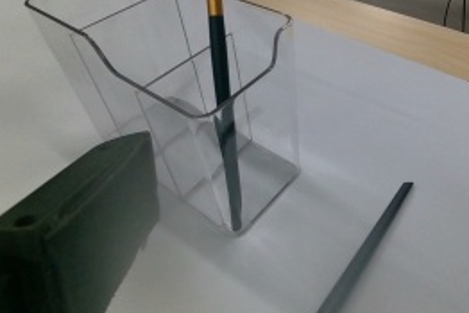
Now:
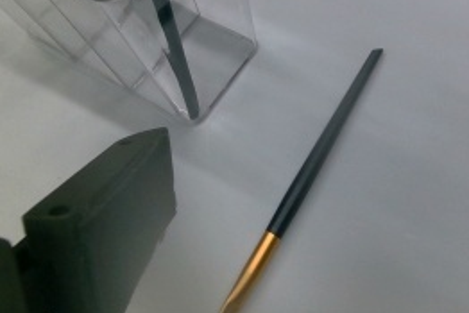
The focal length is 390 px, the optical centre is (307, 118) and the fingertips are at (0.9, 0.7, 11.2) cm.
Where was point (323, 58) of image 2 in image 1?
[357, 186]
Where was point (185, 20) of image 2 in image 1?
[240, 142]
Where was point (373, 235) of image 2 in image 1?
out of view
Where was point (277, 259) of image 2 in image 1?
out of view
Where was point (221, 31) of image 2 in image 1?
[268, 155]
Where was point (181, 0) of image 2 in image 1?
[238, 126]
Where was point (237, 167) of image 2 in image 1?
[272, 281]
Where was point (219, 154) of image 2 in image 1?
[256, 267]
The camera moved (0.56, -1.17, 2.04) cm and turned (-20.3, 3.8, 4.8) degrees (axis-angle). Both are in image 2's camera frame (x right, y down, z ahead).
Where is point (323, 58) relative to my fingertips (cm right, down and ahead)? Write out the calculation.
Same point in image 1: (357, 186)
Lens distortion: small
Corrected for the turn = (357, 186) rotated by (20.3, -3.8, -4.8) degrees = (330, 43)
Shift in y = 43 - 58 = -15 px
Pixels from centre = 43 - 118 = -75 px
Depth = (focal length · move down - pixels from centre · move ahead) / shift = (390 · (-1.17) - (-75) · 2.04) / (-15) = (-456.3 - (-153)) / (-15) = -303.3 / (-15) = 20.2 cm
Right of the camera = (x - centre x) · depth / focal length = (323 - 307) · 20.2 / 390 = 0.8 cm
Down from the camera = (y - centre y) · depth / focal length = (58 - 118) · 20.2 / 390 = -3.1 cm
From the fingertips = (right, down, depth) - fingertips = (0.8, -3.1, 20.2) - (0.9, 0.7, 11.2) = (-0.1, -3.8, 9.0) cm
Between the fingers? no
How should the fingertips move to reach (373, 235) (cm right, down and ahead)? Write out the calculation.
Same point in image 1: out of view, so can't triangulate
Depth by eye ≈ 16.4 cm
Right of the camera = (x - centre x) · depth / focal length = (373 - 307) · 16.4 / 390 = 2.8 cm
Down from the camera = (y - centre y) · depth / focal length = (235 - 118) · 16.4 / 390 = 4.9 cm
From the fingertips = (right, down, depth) - fingertips = (2.8, 4.9, 16.4) - (0.9, 0.7, 11.2) = (1.9, 4.2, 5.2) cm
Between the fingers? no
